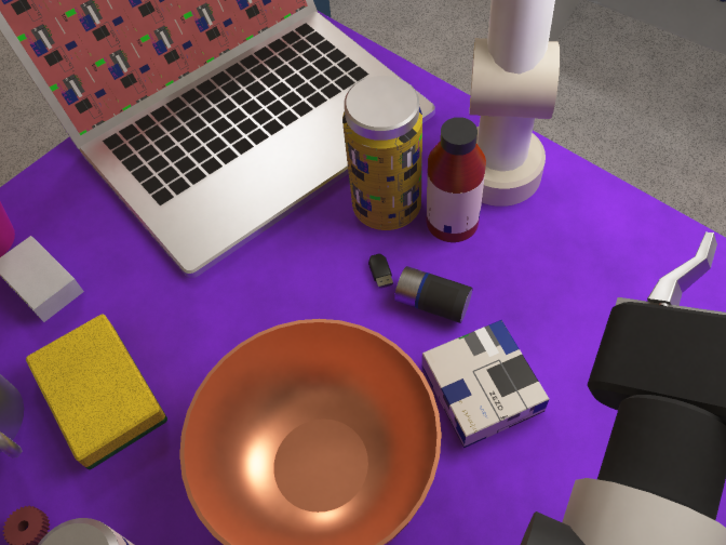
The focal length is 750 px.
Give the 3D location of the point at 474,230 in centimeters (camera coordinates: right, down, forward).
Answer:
(10.5, -3.9, 70.5)

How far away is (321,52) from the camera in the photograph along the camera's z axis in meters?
0.83

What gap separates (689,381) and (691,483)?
49mm

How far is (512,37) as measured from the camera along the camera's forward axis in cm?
58.3

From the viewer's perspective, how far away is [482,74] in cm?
60.8

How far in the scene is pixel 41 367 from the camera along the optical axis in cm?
63.2

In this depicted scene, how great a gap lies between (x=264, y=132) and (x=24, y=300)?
27.7 cm

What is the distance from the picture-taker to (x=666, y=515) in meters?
0.32

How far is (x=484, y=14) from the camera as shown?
71.30 inches

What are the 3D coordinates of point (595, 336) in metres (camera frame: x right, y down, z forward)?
(0.202, 0.056, 0.645)

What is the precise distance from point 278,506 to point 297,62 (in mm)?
478

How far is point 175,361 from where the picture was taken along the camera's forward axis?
656 mm

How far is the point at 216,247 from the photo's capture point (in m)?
0.70

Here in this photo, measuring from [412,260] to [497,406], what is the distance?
0.560ft

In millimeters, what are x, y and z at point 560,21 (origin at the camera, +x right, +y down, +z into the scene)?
(450, -573, 1700)

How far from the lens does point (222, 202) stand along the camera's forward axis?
0.73 meters

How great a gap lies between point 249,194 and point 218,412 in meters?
0.24

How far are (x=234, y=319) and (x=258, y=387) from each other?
0.295 feet
